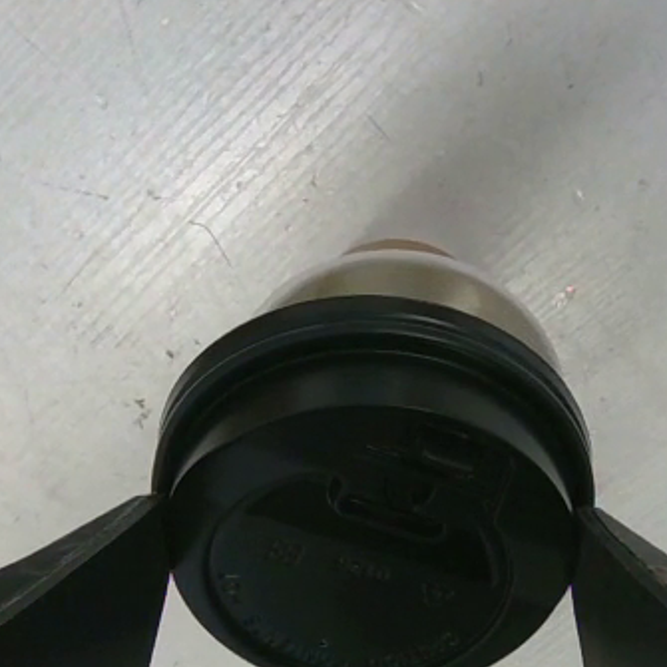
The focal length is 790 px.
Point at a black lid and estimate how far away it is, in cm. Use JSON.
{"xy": [373, 458], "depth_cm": 13.0}
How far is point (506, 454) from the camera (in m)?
0.130
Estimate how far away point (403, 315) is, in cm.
13.1
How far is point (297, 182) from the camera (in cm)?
26.4
